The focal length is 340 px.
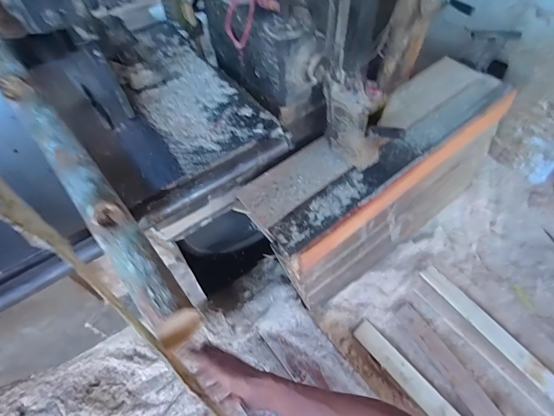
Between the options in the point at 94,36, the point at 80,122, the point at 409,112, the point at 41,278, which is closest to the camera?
the point at 41,278

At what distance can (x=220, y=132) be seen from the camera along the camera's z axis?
3.054ft

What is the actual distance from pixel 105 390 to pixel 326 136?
1.13 meters

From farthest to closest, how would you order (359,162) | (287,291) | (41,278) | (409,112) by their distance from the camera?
(287,291)
(409,112)
(359,162)
(41,278)

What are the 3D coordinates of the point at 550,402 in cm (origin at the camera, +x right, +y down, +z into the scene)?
(107.7, 76.4, 124.2)

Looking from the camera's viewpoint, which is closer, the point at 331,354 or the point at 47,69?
the point at 47,69

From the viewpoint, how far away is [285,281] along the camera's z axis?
4.891ft

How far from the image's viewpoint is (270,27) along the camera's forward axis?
0.91 m

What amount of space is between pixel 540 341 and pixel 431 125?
1.07 meters

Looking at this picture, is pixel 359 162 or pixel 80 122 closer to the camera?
pixel 80 122

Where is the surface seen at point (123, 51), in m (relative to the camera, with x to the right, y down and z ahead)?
(-0.458, -0.469, 1.068)

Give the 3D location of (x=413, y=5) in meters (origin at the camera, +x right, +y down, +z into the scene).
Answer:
(0.419, -0.620, 1.007)

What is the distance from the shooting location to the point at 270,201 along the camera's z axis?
1.13 m

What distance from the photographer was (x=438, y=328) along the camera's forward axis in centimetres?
149.4

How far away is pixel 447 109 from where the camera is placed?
4.164 feet

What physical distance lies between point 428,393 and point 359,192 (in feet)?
2.98

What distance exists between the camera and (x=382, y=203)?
1236 mm

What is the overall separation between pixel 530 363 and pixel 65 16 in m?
1.90

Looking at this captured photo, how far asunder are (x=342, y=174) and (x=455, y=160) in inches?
28.88

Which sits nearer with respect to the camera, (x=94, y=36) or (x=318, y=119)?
(x=94, y=36)

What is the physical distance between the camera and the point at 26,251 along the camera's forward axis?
761 millimetres

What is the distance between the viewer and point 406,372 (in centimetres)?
138.8

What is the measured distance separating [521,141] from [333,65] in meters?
1.26
